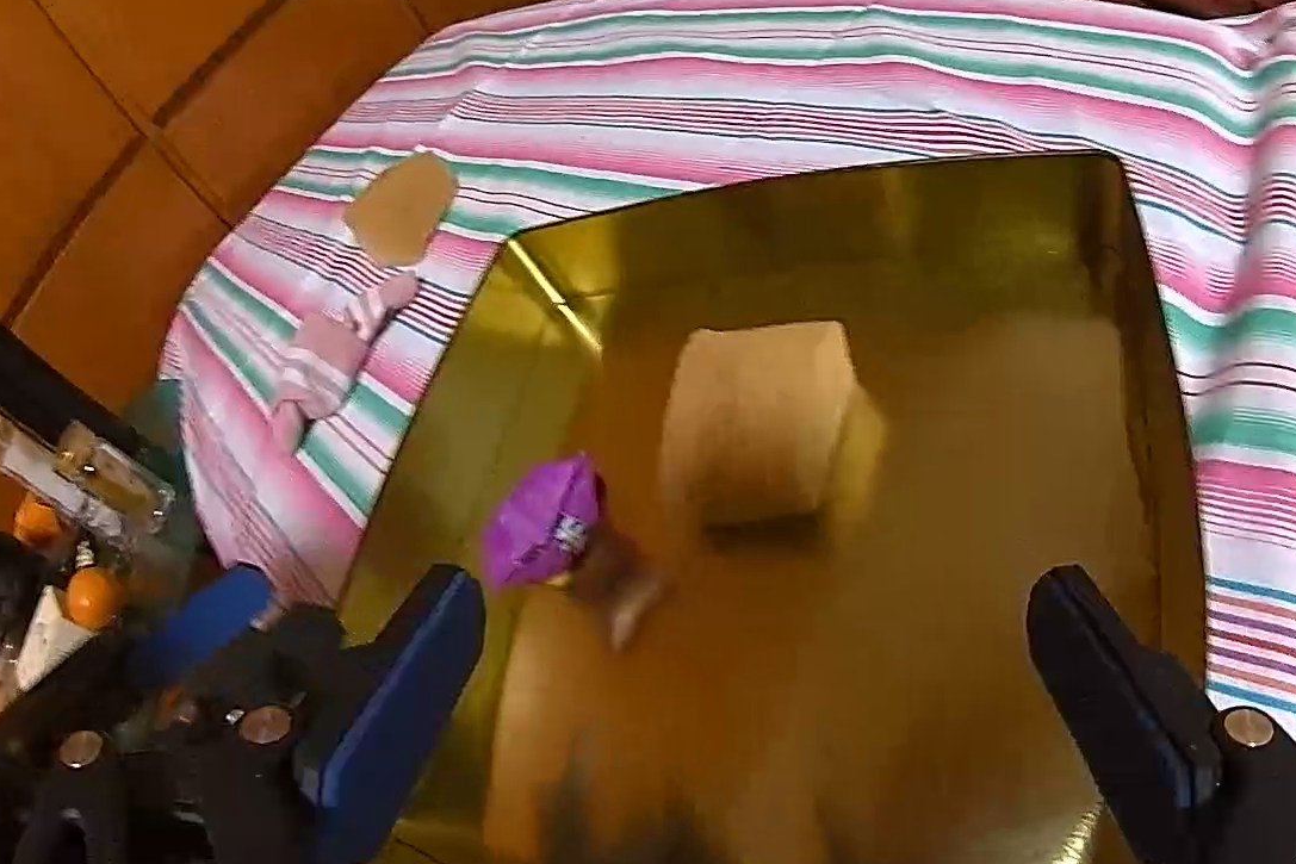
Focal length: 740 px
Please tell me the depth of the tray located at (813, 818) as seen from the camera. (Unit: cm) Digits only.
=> 18.5
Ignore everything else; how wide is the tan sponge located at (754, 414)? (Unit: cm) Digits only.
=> 6.2
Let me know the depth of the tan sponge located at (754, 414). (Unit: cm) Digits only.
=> 24.3
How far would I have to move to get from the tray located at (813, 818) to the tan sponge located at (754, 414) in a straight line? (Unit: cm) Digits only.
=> 13.1
